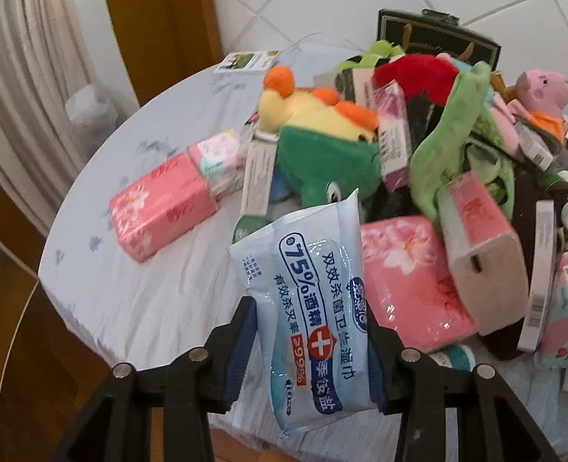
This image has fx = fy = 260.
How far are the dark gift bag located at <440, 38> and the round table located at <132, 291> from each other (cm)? I'd say 65.4 centimeters.
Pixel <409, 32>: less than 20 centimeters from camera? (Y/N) N.
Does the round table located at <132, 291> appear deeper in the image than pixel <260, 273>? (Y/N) Y.
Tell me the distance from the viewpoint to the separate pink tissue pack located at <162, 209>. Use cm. Its depth is about 23.8 centimeters.
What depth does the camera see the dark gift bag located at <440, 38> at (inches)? About 13.7 inches from the camera.
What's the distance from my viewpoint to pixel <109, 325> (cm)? Maybe 21.6 centimeters.
